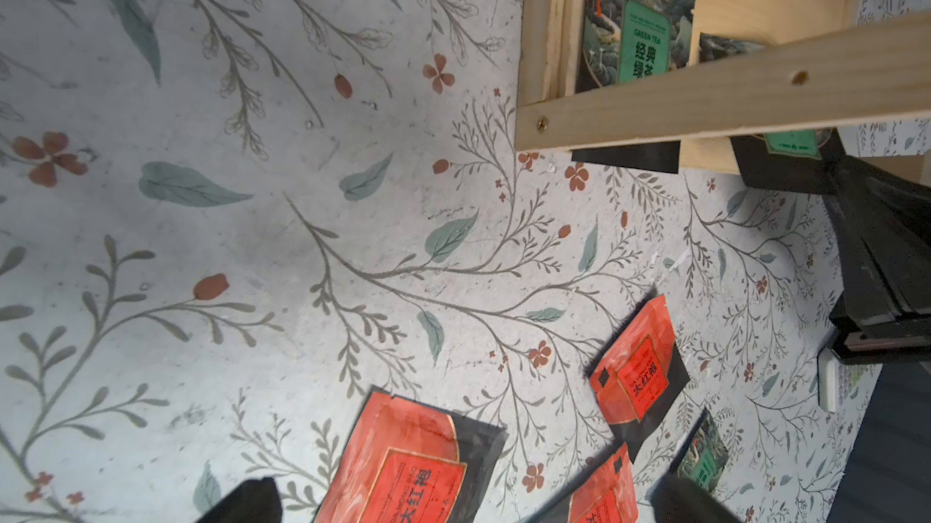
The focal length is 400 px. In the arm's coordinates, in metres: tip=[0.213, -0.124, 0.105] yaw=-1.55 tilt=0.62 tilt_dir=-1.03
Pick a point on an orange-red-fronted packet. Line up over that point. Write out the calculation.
Orange-red-fronted packet: at (417, 466)
Spot straight below the gripper: (349, 362)
Error right in the image: about 0.030 m
Error up in the image: about -0.056 m
Image right, in the arm's axes = (cos(yaw), sin(yaw)) = (cos(-1.55), sin(-1.55)) = (0.021, -1.000)
Image up, in the arm's axes = (-sin(yaw), cos(yaw)) = (1.000, 0.021)
Move = error right * image right + error up * image up = 0.030 * (0.021, -1.000) + (-0.056) * (1.000, 0.021) = (-0.055, -0.031) m
New position = tip + move = (0.213, -0.124) + (-0.055, -0.031) = (0.158, -0.155) m
Distance to move = sqrt((-0.055)^2 + (-0.031)^2) = 0.063 m
Already lined up (within 0.02 m)? 0.063 >= 0.02, so no
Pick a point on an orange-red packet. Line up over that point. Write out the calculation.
Orange-red packet: at (640, 376)
Spot straight below the gripper: (349, 362)
Error right in the image: about 0.191 m
Error up in the image: about -0.048 m
Image right, in the arm's axes = (cos(yaw), sin(yaw)) = (cos(-1.55), sin(-1.55)) = (0.021, -1.000)
Image up, in the arm's axes = (-sin(yaw), cos(yaw)) = (1.000, 0.021)
Move = error right * image right + error up * image up = 0.191 * (0.021, -1.000) + (-0.048) * (1.000, 0.021) = (-0.044, -0.192) m
New position = tip + move = (0.213, -0.124) + (-0.044, -0.192) = (0.169, -0.316) m
Distance to move = sqrt((-0.044)^2 + (-0.192)^2) = 0.197 m
Already lined up (within 0.02 m)? 0.197 >= 0.02, so no
